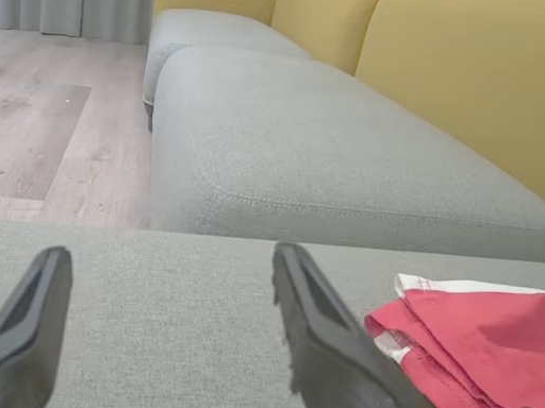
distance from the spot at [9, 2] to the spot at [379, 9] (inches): 108
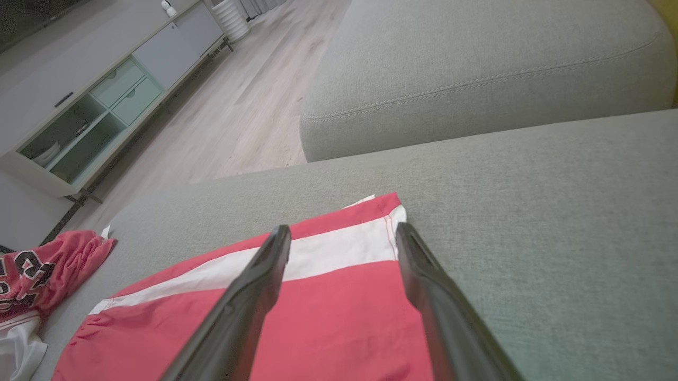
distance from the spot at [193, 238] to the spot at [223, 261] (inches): 5
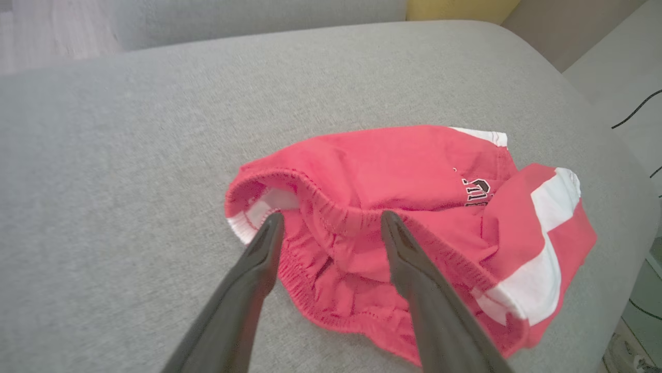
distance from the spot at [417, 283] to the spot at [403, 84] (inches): 11
